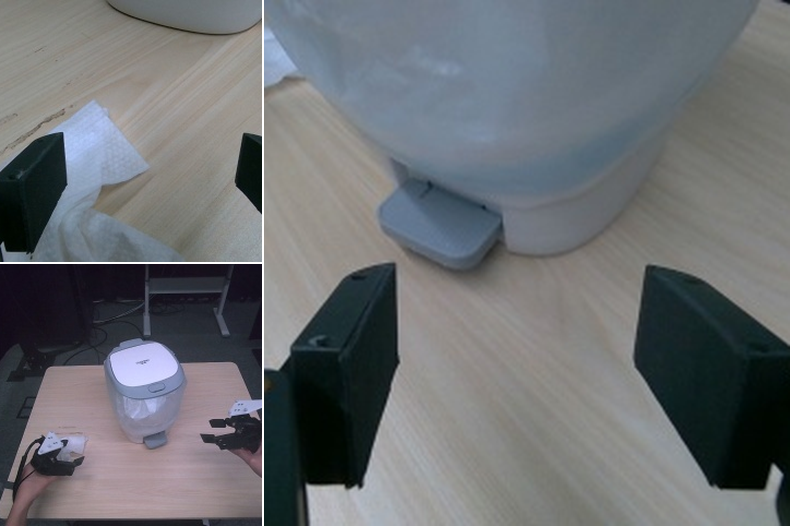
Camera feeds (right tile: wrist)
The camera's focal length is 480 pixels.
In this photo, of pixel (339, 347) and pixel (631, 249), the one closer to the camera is pixel (339, 347).
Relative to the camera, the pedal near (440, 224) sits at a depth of 0.257 m.
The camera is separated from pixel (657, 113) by 0.204 m.
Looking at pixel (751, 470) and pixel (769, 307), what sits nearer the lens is pixel (751, 470).
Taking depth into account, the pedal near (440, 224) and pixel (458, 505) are 0.138 m apart.
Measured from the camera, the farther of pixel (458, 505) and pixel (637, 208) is pixel (637, 208).
